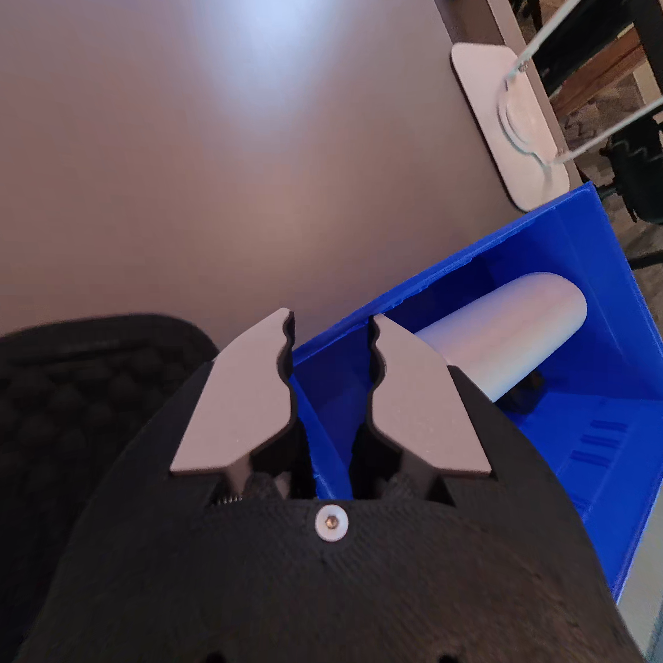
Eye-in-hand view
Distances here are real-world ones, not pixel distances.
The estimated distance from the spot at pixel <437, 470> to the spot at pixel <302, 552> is 0.034 m.
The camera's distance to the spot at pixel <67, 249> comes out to 0.159 m.
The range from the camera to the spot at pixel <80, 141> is 0.169 m.
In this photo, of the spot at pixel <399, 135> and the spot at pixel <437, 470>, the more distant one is the spot at pixel <399, 135>.
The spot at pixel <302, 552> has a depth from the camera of 0.046 m.
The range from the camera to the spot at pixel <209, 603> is 0.041 m.
